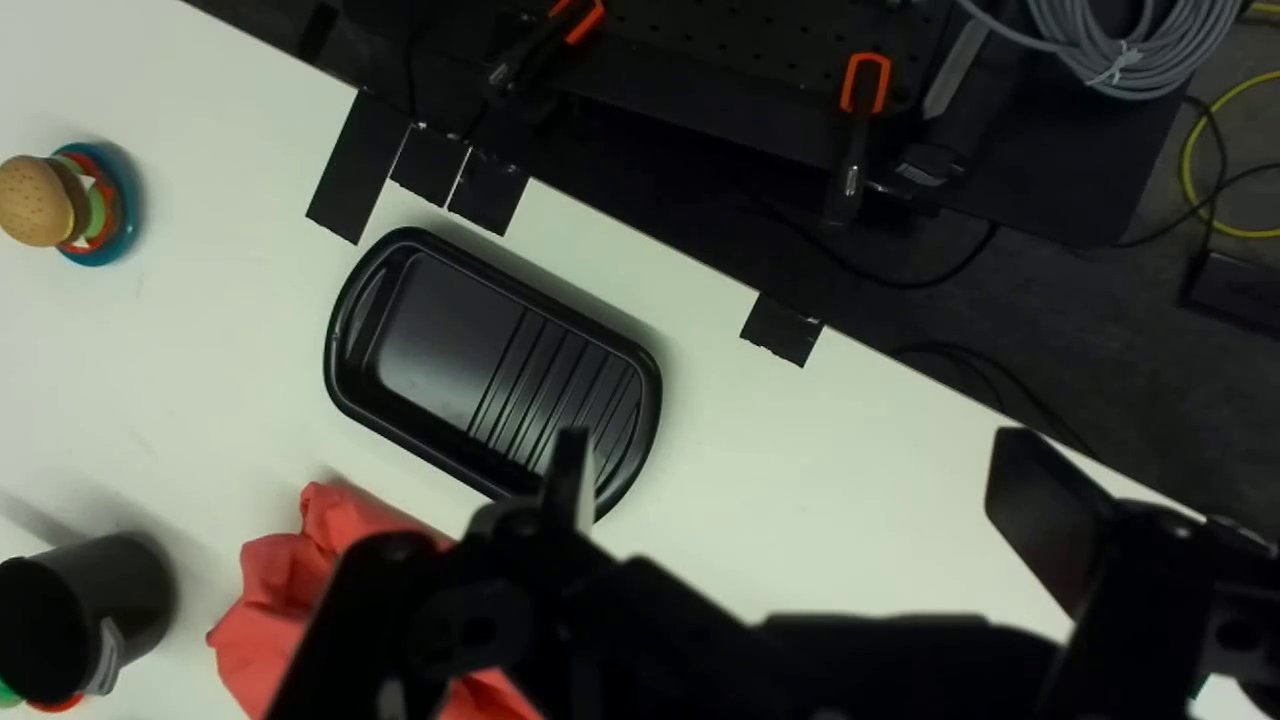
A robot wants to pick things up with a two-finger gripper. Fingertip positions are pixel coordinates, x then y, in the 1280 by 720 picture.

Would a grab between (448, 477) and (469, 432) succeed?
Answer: Yes

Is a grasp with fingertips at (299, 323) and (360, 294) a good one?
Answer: No

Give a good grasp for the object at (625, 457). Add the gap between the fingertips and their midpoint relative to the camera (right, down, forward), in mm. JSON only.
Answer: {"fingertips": [[463, 492], [493, 439]], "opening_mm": 50, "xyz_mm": [-126, 80, 562]}

